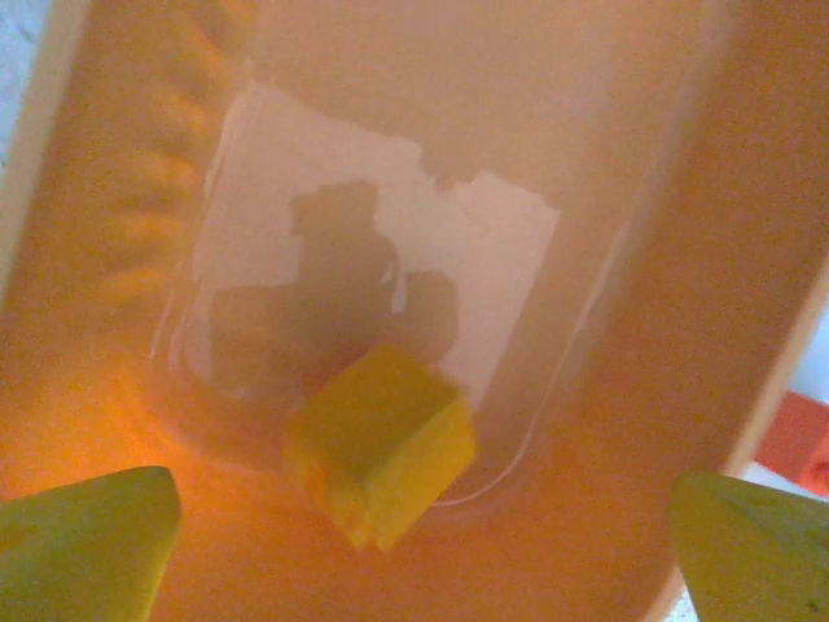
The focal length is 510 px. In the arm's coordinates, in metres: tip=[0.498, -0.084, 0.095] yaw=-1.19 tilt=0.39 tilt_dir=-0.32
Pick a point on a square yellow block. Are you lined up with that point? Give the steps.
Square yellow block: at (381, 441)
Going straight down, the gripper lands at: (383, 418)
Offset right in the picture ≈ -0.001 m
Offset up in the picture ≈ -0.004 m
Picture right, in the arm's axes = (cos(yaw), sin(yaw)) = (cos(-1.19), sin(-1.19)) = (0.372, -0.928)
Picture up, in the arm's axes = (-sin(yaw), cos(yaw)) = (0.928, 0.372)
Move = offset right × picture right + offset up × picture up = -0.001 × (0.372, -0.928) + (-0.004) × (0.928, 0.372) = (-0.004, -0.001) m
New position = tip + move = (0.498, -0.084) + (-0.004, -0.001) = (0.494, -0.085) m
Distance to move = √((-0.004)² + (-0.001)²) = 0.004 m
Lined up (within 0.02 m)? 0.004 < 0.02, so yes
